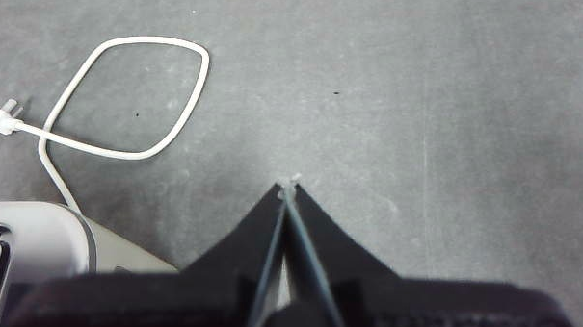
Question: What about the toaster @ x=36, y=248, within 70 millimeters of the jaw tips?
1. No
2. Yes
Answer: 1. No

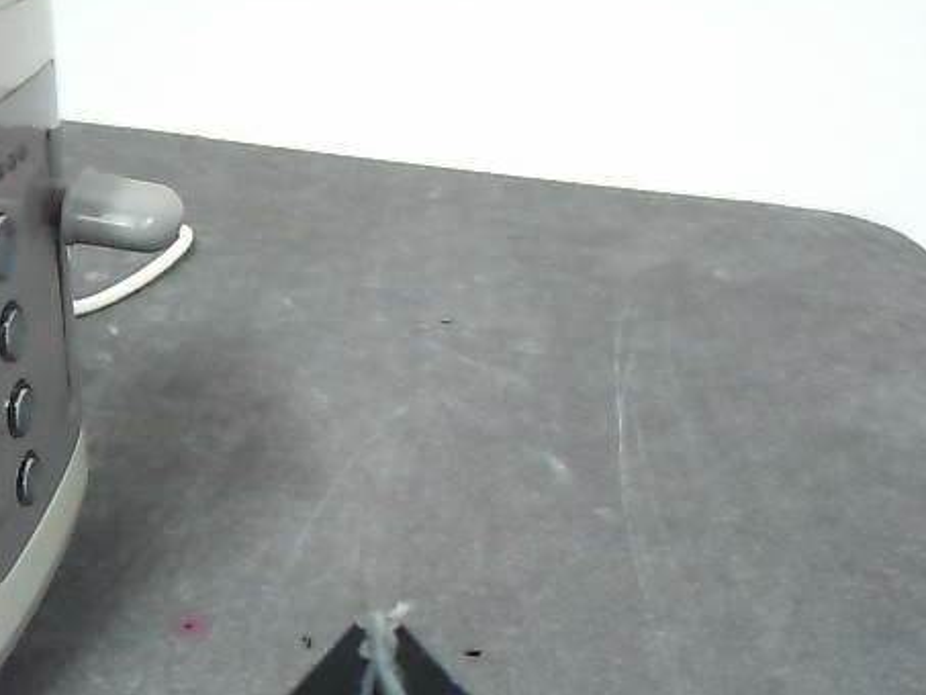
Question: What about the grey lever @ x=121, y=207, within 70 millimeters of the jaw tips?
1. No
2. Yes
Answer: 1. No

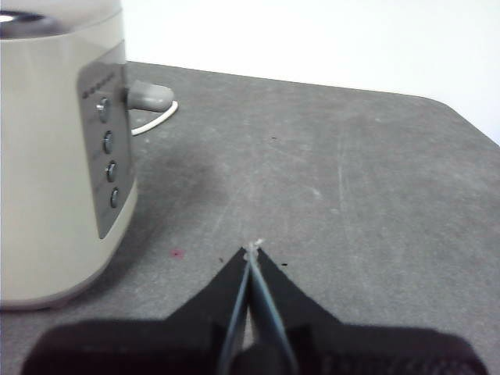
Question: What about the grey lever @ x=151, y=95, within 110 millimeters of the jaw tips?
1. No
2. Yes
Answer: 1. No

